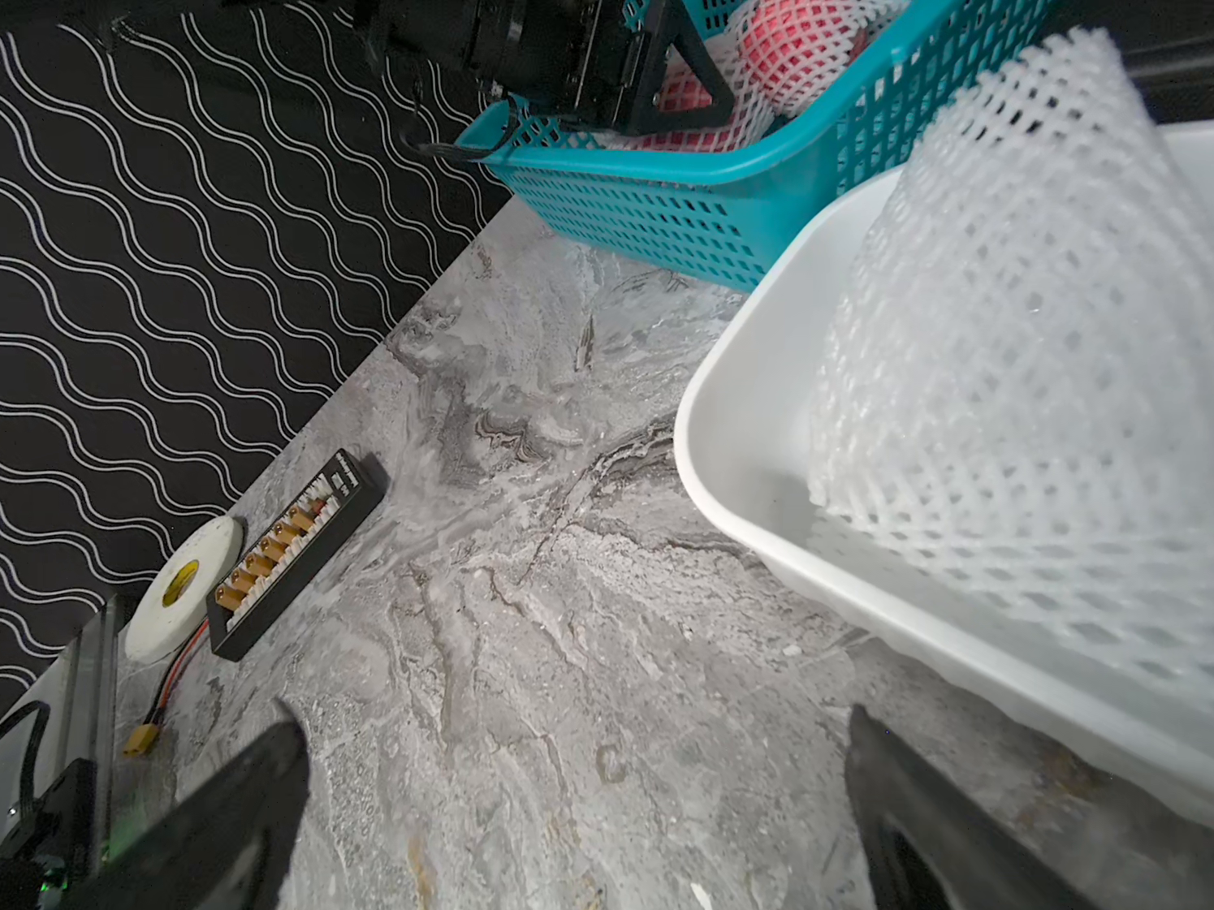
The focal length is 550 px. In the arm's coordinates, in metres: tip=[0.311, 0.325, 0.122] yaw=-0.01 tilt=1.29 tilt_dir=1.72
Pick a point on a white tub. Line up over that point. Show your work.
White tub: pixel (753, 405)
Going straight down, the gripper lands at: (761, 871)
Error right in the image: about 0.039 m
Error up in the image: about 0.123 m
Image right, in the arm's axes = (cos(yaw), sin(yaw)) = (cos(-0.01), sin(-0.01)) = (1.000, -0.010)
Image up, in the arm's axes = (-sin(yaw), cos(yaw)) = (0.010, 1.000)
Move = error right * image right + error up * image up = 0.039 * (1.000, -0.010) + 0.123 * (0.010, 1.000) = (0.040, 0.123) m
Target = tip + move = (0.311, 0.325) + (0.040, 0.123) = (0.351, 0.448) m
Distance to move = sqrt(0.040^2 + 0.123^2) = 0.129 m
Lined up before the move (within 0.02 m)? 0.129 >= 0.02, so no
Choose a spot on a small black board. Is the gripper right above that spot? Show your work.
Small black board: pixel (298, 551)
Going straight down, the gripper lands at: (761, 871)
Error right in the image: about -0.270 m
Error up in the image: about 0.180 m
Image right, in the arm's axes = (cos(yaw), sin(yaw)) = (cos(-0.01), sin(-0.01)) = (1.000, -0.010)
Image up, in the arm's axes = (-sin(yaw), cos(yaw)) = (0.010, 1.000)
Move = error right * image right + error up * image up = -0.270 * (1.000, -0.010) + 0.180 * (0.010, 1.000) = (-0.268, 0.183) m
Target = tip + move = (0.311, 0.325) + (-0.268, 0.183) = (0.043, 0.508) m
Distance to move = sqrt((-0.268)^2 + 0.183^2) = 0.325 m
Lined up (within 0.02 m)? 0.325 >= 0.02, so no
